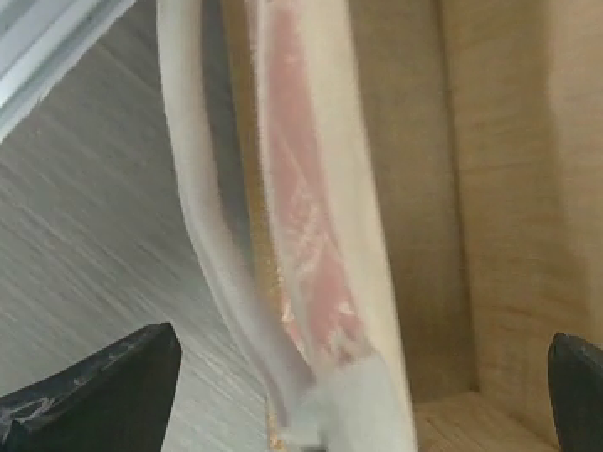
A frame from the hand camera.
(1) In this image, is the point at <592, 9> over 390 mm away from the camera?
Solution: no
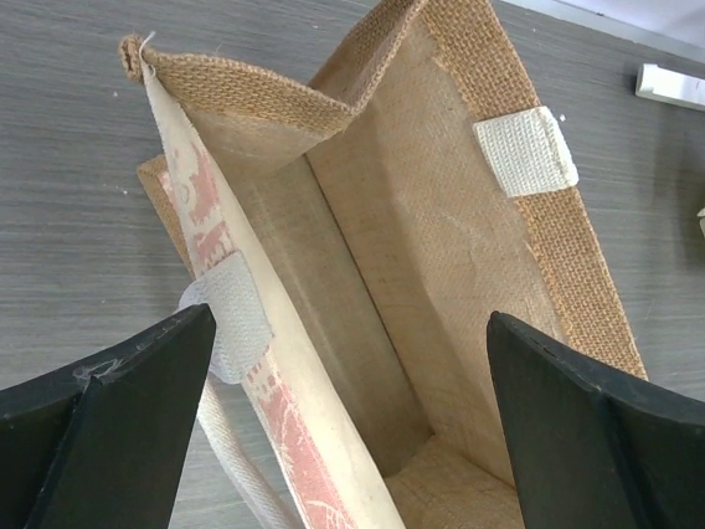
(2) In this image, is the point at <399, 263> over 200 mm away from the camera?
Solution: yes
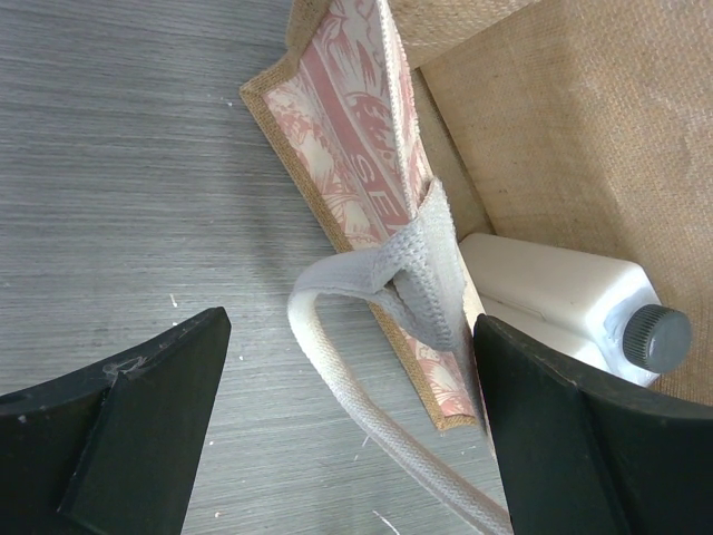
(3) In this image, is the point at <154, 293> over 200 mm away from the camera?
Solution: yes
